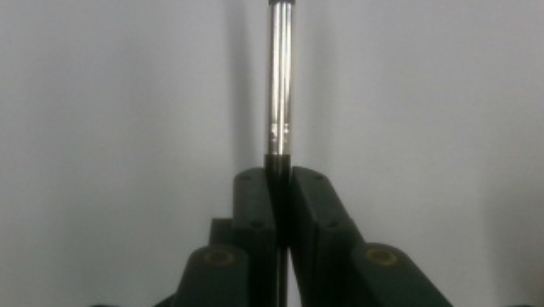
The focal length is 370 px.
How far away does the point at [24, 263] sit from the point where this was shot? 12 cm
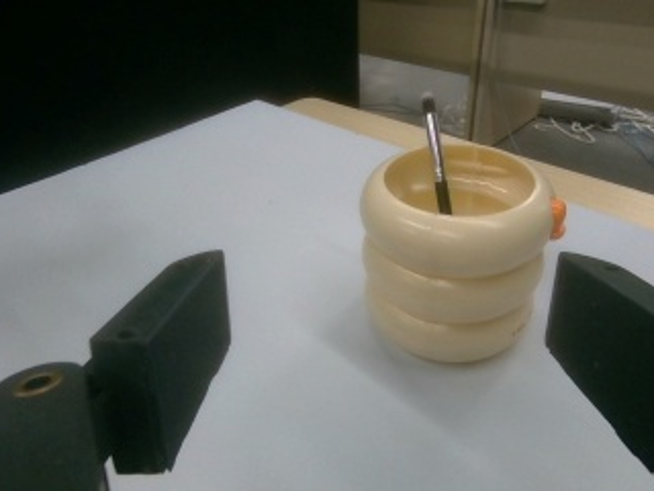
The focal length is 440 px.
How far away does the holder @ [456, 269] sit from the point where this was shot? 20 cm
